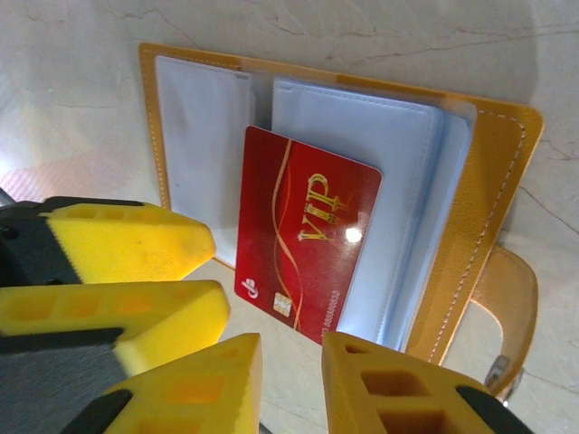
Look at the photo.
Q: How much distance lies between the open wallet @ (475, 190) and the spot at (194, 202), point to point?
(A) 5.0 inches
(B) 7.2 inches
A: A
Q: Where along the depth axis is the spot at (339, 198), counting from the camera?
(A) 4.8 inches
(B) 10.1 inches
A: A
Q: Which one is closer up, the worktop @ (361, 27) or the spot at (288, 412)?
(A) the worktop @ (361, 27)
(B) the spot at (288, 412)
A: A
